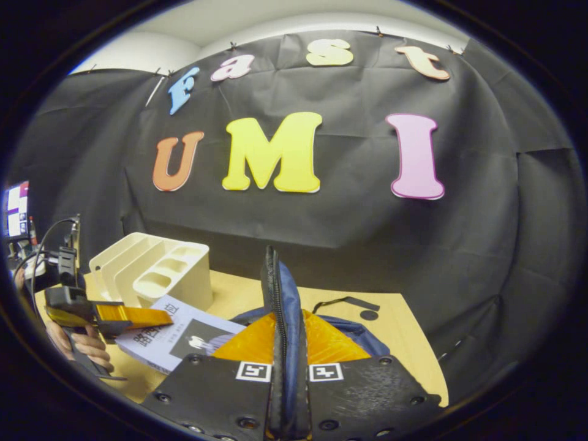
Can you tell how far the wooden table at 390,343 is from the camera (metres)? A rough figure will do. Use a full sentence.

The range from the camera to the wooden table at 390,343 is 0.35 m.

Estimate how far from the lens the bookshelf at 151,278 is. (Unit: metres) A rough figure will do. Use a full sentence.

The bookshelf at 151,278 appears at a camera distance of 0.36 m.

Quick one: point 192,155 nearer the lens than the bag strap at 362,302?

no

In this picture, how far from the camera is point 234,201 (metres)? A rough figure will do. Use a full sentence.

From the lens, point 234,201 is about 0.69 m away.

How far does the bag strap at 362,302 sit from point 192,155 (metres)? A rough figure will do. Use a full sentence.

The distance separating point 192,155 and the bag strap at 362,302 is roughly 0.90 m.

Tell me the distance from the viewpoint to point 277,90. (Unit: metres) A rough figure will do. Use a full sentence.

In camera coordinates, point 277,90 has a depth of 0.63 m.

